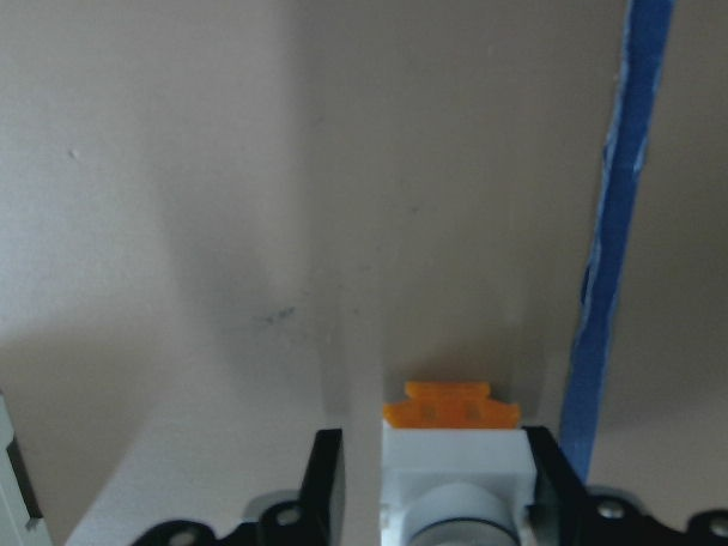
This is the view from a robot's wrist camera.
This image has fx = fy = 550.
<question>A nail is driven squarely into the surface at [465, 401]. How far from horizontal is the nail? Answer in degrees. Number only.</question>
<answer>4</answer>
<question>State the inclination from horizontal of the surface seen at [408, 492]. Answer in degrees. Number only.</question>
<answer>11</answer>
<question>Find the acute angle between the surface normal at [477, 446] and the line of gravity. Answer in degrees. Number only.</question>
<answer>88</answer>
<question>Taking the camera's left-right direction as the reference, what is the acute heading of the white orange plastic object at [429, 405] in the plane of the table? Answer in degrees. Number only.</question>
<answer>8</answer>
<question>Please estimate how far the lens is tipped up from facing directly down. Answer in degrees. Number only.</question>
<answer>27</answer>
